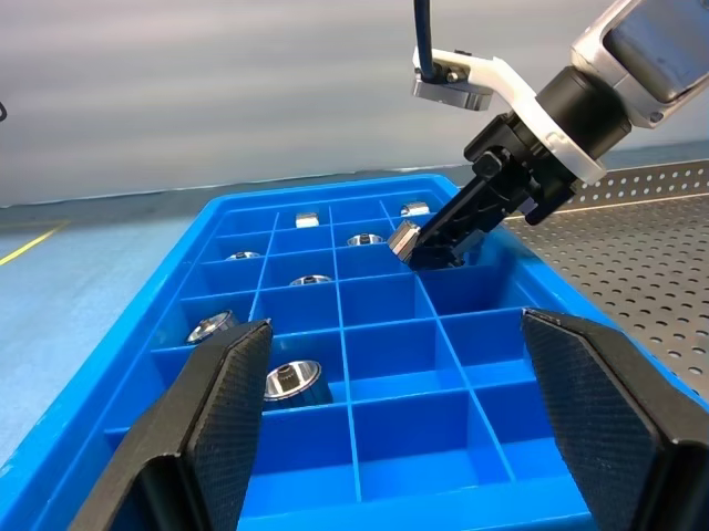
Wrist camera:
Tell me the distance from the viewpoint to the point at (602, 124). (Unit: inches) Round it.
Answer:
about 8 in
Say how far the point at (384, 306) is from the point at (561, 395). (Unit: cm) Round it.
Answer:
about 20 cm
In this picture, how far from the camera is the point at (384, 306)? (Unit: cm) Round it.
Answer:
about 28 cm
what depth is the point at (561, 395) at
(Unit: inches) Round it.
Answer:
about 3 in
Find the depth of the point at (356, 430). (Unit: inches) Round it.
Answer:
about 7 in
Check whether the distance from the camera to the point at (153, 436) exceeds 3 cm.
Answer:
yep
